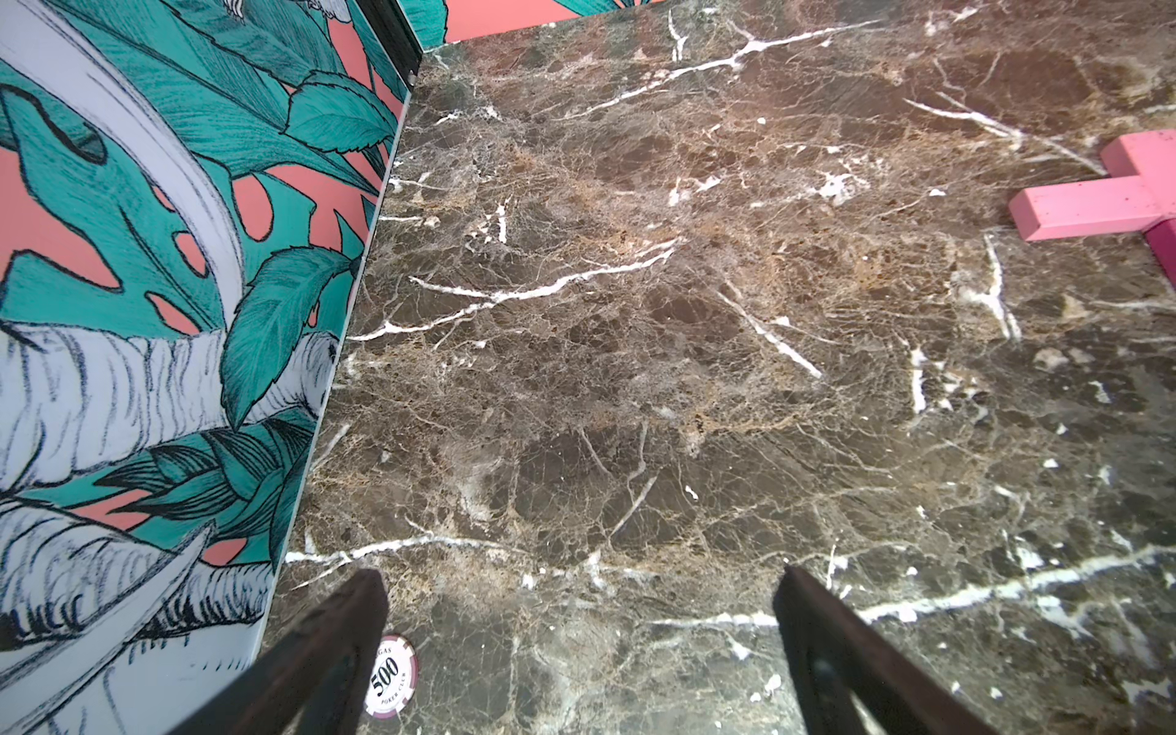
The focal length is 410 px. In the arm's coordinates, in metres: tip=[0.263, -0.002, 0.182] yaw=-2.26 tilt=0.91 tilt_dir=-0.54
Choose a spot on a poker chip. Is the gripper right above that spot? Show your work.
Poker chip: at (391, 677)
Spot straight below the gripper: (633, 567)
Gap right in the image ≈ -0.150 m
Gap up in the image ≈ -0.057 m
Image right, in the arm's axes = (cos(yaw), sin(yaw)) = (cos(-2.26), sin(-2.26)) = (-0.636, -0.772)
Image up, in the arm's axes = (-sin(yaw), cos(yaw)) = (0.772, -0.636)
Move = gap right * image right + gap up * image up = -0.150 * (-0.636, -0.772) + (-0.057) * (0.772, -0.636) = (0.051, 0.152) m
Goal = tip + move = (0.263, -0.002) + (0.051, 0.152) = (0.314, 0.150) m
Distance to move = sqrt(0.051^2 + 0.152^2) = 0.160 m
Lined up (within 0.02 m)? 0.160 >= 0.02, so no
